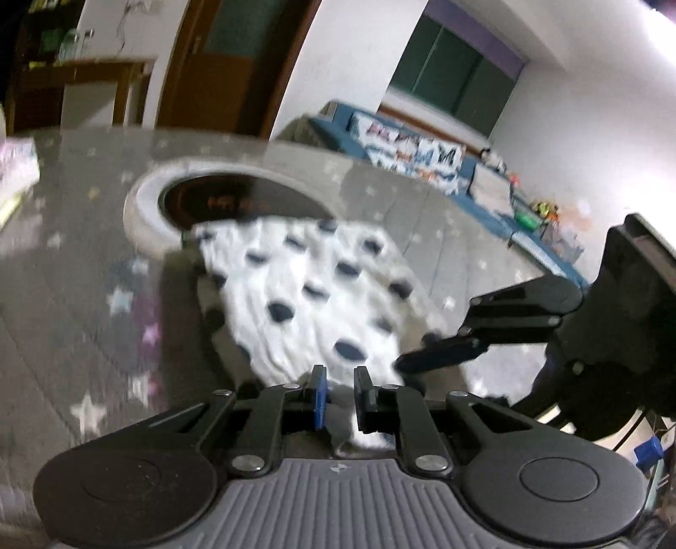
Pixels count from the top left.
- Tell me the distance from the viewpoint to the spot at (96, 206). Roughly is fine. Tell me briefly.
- It's 26 centimeters away.
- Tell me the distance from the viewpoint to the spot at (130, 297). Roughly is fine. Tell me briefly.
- It's 20 centimeters away.
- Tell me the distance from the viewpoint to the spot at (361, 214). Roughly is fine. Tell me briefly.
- It's 48 centimeters away.
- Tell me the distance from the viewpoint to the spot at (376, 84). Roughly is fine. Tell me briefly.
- It's 205 centimeters away.
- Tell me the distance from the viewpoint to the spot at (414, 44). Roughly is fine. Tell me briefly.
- It's 240 centimeters away.
